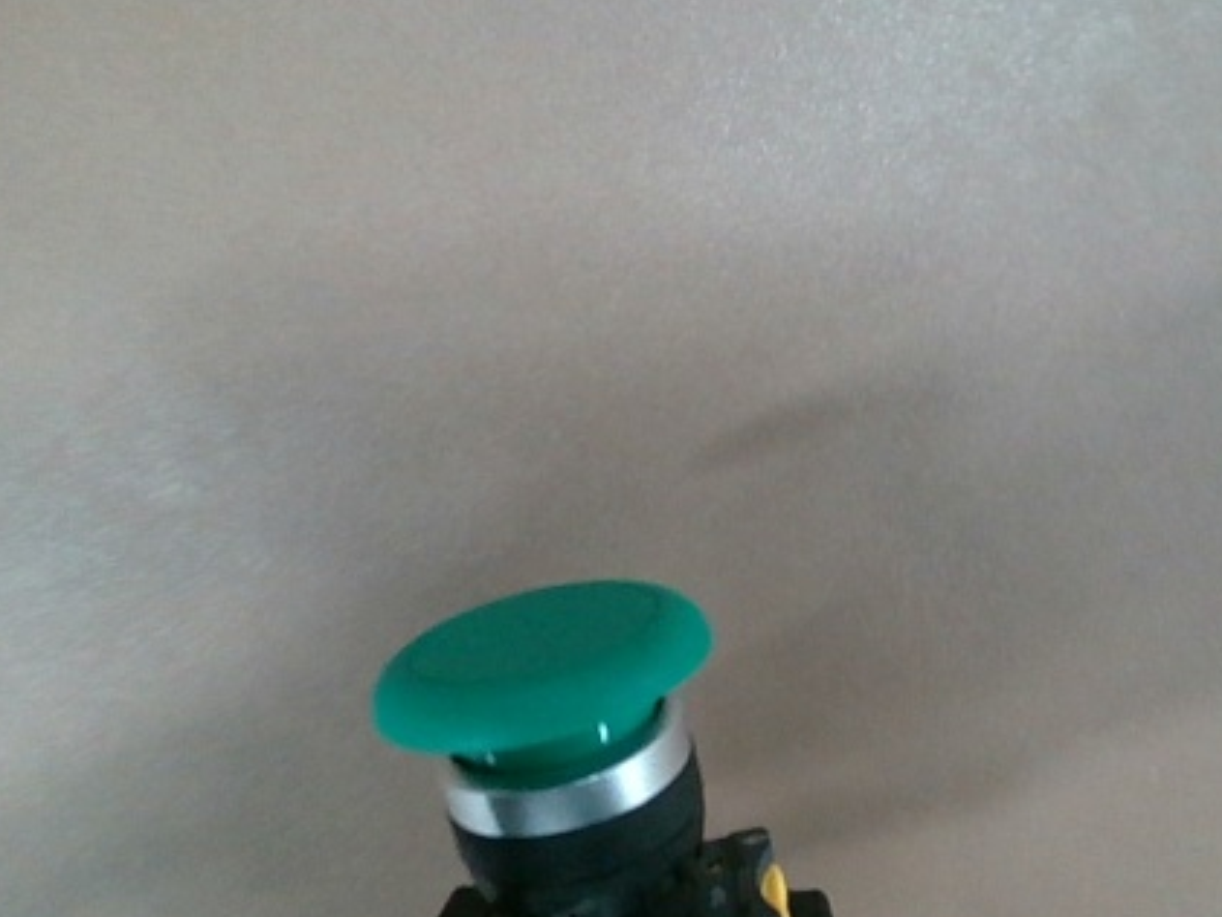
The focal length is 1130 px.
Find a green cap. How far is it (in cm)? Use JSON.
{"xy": [541, 689], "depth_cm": 12.0}
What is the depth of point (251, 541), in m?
0.193
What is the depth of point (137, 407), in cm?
18.7
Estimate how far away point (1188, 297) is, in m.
0.179
